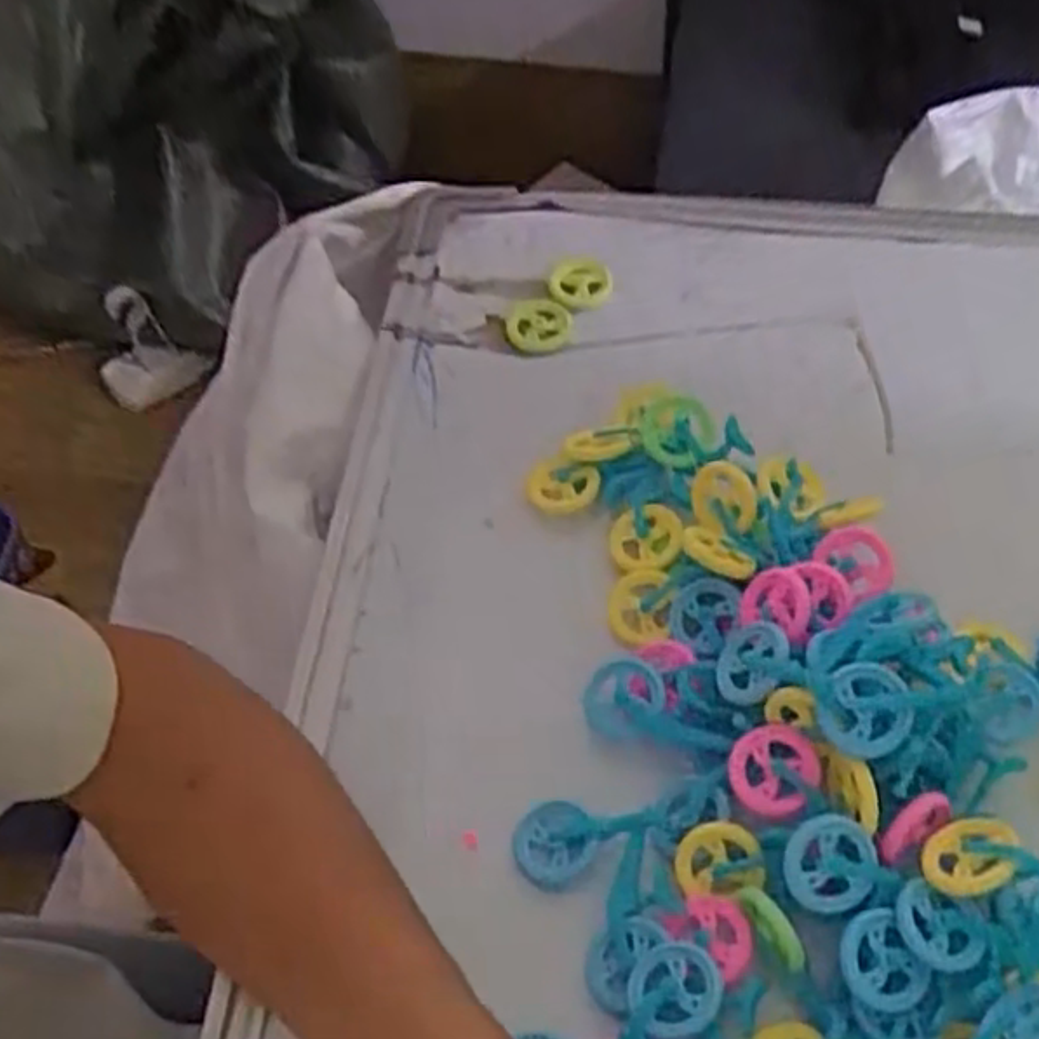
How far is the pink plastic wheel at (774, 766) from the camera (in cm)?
35.0
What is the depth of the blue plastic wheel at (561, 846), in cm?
36.1
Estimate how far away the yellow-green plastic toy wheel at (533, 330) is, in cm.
48.7
